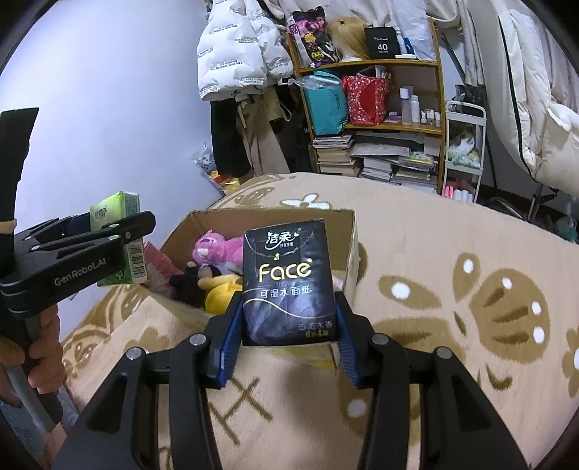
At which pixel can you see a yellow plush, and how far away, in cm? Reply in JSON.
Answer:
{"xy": [220, 289], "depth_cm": 22.8}

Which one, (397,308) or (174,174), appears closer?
(397,308)

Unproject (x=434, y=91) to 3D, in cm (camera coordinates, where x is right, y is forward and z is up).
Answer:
(75.2, 77.6, 76.5)

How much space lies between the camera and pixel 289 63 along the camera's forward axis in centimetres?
82.0

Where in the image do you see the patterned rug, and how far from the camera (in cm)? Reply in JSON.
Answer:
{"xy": [452, 253], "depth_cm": 28.6}

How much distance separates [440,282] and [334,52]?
1.116 m

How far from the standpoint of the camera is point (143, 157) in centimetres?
95.3

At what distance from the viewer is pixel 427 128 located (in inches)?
30.65

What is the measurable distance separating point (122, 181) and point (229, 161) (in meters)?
0.607

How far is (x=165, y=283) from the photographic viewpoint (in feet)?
0.818

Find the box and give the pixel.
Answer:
(347, 231)

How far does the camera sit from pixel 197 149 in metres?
1.184

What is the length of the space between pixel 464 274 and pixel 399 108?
1.010m

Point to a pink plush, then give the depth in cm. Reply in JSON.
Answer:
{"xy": [216, 249], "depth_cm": 29.5}

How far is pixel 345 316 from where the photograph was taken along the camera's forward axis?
0.093 m

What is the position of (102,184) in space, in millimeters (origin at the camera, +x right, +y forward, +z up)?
(-945, 817, 279)

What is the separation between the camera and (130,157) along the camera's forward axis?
895 mm

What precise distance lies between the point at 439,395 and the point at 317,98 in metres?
1.099

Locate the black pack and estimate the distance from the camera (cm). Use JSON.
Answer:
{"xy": [287, 282], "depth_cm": 10.9}

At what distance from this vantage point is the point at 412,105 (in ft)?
2.617

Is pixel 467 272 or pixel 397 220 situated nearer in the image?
pixel 467 272

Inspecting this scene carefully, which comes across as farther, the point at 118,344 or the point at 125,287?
the point at 125,287
